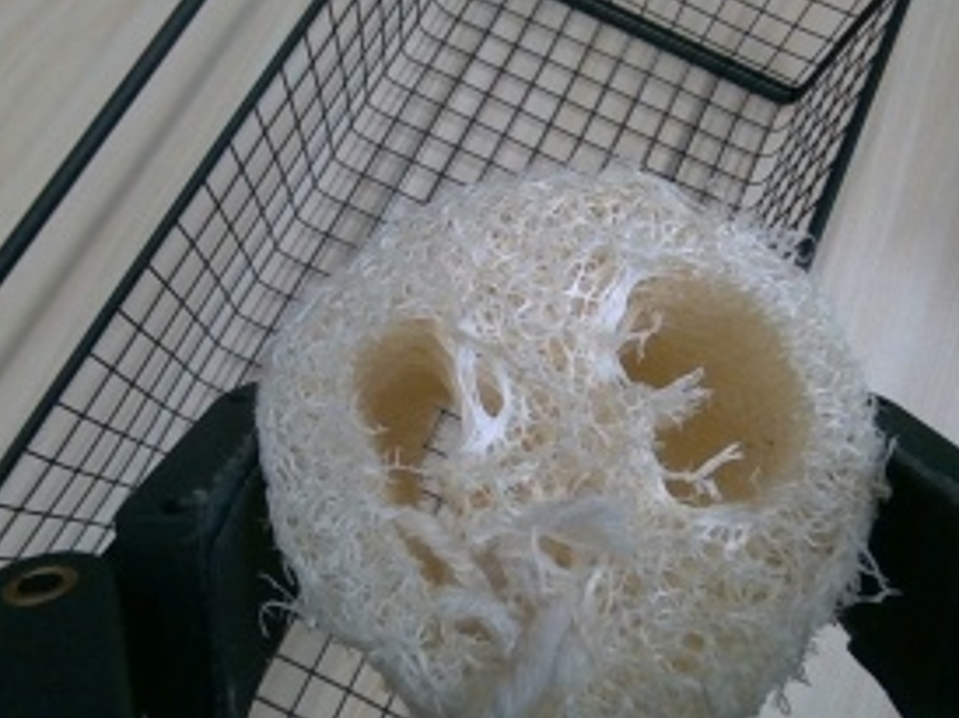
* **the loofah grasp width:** 0.049 meters
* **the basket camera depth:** 0.294 meters
